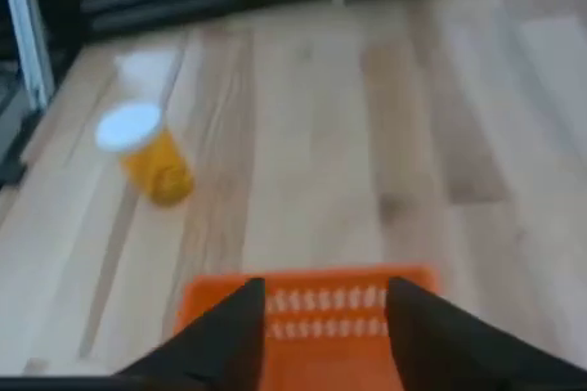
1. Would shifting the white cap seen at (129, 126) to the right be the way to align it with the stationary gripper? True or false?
True.
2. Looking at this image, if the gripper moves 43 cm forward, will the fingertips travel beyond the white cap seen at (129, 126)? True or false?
True.
